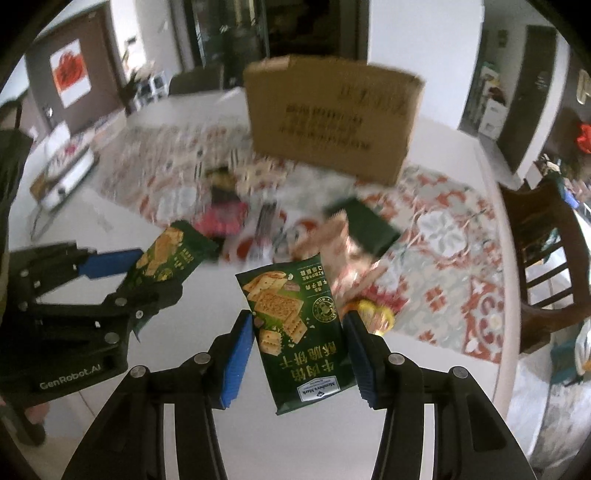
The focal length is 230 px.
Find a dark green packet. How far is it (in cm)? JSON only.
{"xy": [302, 345], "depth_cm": 10.0}
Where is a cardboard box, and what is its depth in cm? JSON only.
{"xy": [343, 115], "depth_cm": 23.3}
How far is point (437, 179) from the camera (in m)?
0.308
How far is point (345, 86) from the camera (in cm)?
20.0
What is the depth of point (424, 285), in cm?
21.2
